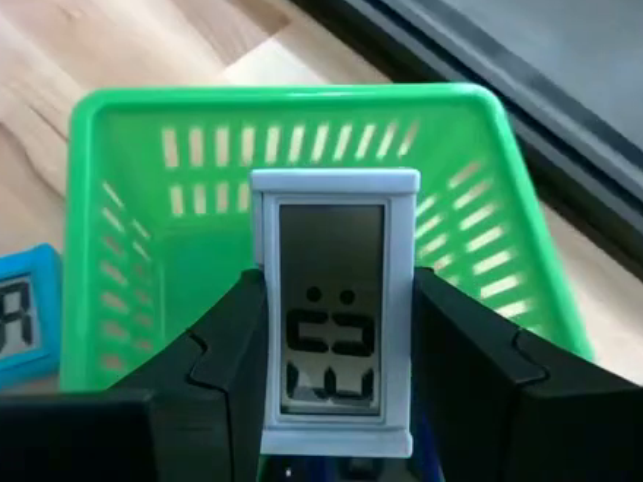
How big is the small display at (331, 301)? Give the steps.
Actual size ≈ 4.8 cm
Opposite edges: (331, 205), (331, 414)
Size in the image = 414 − 205 = 209 px
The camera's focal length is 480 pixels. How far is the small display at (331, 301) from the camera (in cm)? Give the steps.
Distance = focal length × actual size / size in the image = 480 × 4.8 / 209 = 11.0 cm
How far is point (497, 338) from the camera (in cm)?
7.2
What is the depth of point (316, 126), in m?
0.129
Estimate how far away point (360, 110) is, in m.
0.126
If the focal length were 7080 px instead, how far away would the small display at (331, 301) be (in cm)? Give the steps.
Distance = focal length × actual size / size in the image = 7080 × 4.8 / 209 = 162.6 cm
